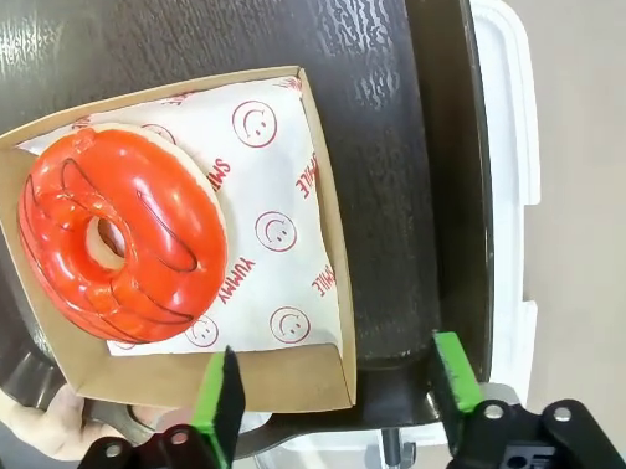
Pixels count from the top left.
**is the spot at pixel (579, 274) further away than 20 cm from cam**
yes

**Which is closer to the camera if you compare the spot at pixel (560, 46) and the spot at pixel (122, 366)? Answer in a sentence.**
Of the spot at pixel (560, 46) and the spot at pixel (122, 366), nearest the camera position is the spot at pixel (122, 366).

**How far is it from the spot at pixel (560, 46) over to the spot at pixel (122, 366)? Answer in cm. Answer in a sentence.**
A string stretched from the spot at pixel (560, 46) to the spot at pixel (122, 366) would measure 40.7 cm.

